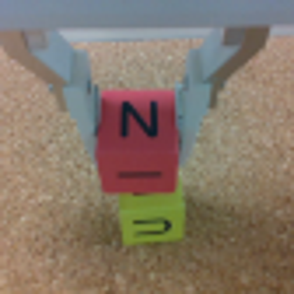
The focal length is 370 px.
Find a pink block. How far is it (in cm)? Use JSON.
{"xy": [138, 152], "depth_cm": 16.4}
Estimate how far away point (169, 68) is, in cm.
32.9
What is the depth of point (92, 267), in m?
0.207
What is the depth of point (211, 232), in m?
0.219
